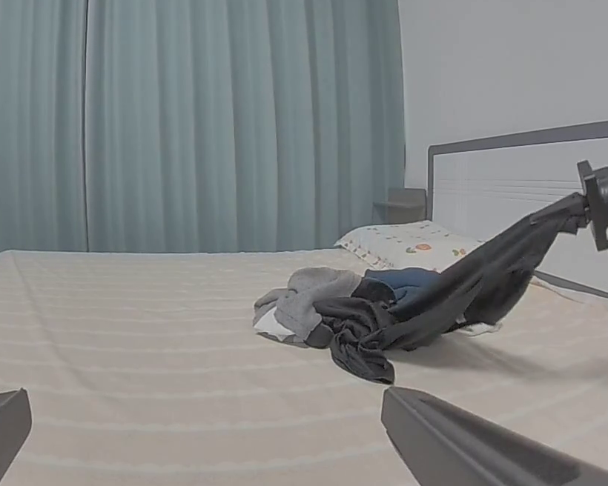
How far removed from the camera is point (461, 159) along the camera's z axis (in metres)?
1.544

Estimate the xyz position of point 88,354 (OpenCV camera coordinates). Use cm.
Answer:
(-37.0, 20.8, 59.9)

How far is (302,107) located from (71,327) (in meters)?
1.573

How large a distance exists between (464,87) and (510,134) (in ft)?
1.150

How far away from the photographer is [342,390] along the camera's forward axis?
58.1 cm

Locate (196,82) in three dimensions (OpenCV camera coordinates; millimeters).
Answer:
(-515, -805, 1764)

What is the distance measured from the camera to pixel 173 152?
5.884ft

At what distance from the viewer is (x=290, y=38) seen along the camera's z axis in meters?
1.839

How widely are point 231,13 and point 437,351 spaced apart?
1813 millimetres

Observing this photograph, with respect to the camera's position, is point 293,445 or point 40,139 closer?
point 293,445

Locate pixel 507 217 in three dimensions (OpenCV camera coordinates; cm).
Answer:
(70.3, -7.6, 129.7)

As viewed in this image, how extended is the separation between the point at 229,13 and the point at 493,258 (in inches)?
70.74

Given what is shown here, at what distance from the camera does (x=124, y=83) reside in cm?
167.8

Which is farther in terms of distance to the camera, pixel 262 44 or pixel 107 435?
pixel 262 44

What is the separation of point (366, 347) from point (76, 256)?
4.187 ft

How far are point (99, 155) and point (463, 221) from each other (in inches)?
67.09

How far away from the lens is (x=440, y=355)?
27.46 inches

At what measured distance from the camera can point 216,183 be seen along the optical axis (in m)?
1.870

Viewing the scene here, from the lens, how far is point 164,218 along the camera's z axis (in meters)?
1.836

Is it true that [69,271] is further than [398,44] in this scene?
No

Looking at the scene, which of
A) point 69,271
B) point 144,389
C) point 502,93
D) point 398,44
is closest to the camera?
point 144,389

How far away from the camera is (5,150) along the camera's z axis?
1578 millimetres

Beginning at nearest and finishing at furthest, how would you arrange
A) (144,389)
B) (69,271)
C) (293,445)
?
(293,445)
(144,389)
(69,271)
